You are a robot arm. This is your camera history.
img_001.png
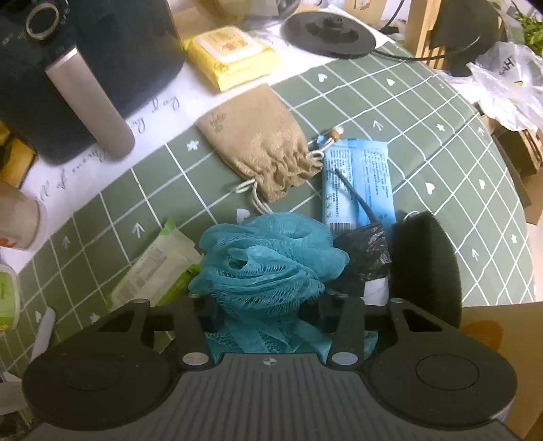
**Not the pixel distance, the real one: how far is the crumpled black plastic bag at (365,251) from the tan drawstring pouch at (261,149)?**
0.131 metres.

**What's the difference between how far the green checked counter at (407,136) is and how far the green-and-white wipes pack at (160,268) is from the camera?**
0.065 metres.

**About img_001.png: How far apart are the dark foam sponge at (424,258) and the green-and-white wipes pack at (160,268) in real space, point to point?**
0.219 metres.

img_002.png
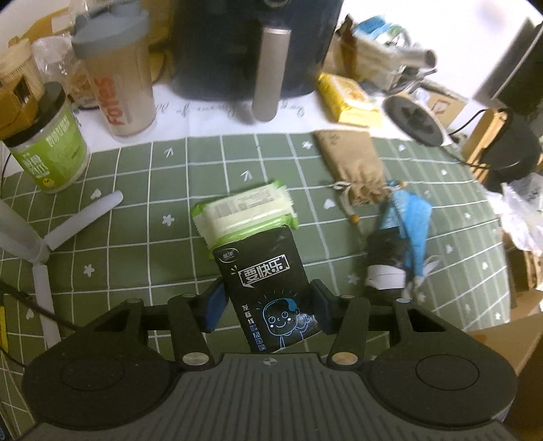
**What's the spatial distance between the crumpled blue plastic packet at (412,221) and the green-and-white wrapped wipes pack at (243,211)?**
0.226 metres.

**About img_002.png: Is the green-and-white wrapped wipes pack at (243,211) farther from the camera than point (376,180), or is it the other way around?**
Point (376,180).

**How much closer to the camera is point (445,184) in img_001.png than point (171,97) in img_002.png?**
0.102 metres.

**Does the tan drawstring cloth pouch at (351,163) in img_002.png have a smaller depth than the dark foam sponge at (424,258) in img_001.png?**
Nope.

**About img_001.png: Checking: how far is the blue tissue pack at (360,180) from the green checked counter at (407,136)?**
0.114 metres.

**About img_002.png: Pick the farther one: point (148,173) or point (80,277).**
Point (148,173).

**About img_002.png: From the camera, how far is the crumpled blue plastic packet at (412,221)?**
0.305 metres.

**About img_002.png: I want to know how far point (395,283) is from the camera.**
0.236 metres.

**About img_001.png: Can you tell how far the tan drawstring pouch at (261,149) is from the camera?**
0.231 metres.

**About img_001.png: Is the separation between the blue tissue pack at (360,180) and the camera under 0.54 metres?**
Yep.

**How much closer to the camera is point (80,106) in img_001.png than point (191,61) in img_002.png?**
0.132 metres.

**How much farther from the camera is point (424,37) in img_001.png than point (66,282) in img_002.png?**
0.101 metres.

